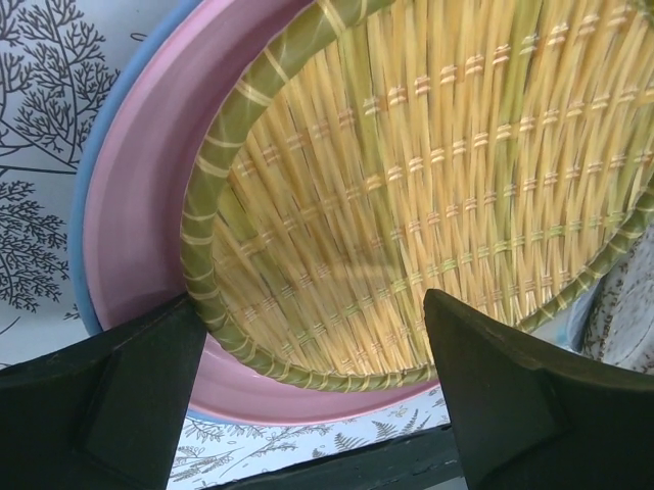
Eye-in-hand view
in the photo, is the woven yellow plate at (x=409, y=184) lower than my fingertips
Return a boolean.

False

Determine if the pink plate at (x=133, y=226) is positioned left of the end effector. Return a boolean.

True

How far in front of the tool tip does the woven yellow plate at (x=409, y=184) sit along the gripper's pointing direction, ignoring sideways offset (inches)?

About 0.9 in

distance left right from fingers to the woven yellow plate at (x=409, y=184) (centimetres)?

3.2 cm to the right

